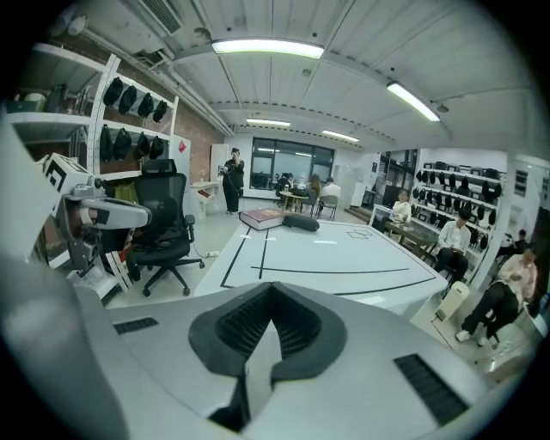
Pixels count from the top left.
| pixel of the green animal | No green animal visible |
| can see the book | True |
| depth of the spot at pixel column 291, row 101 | 2.52 m |
